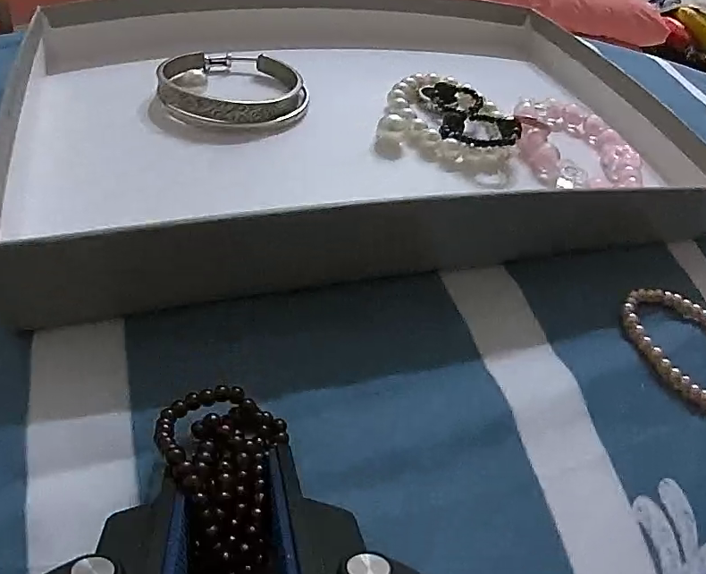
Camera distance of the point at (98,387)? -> Approximately 0.132 m.
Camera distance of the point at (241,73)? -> Approximately 0.265 m.
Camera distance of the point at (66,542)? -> Approximately 0.103 m.
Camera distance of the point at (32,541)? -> Approximately 0.100 m.
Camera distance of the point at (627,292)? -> Approximately 0.201 m.
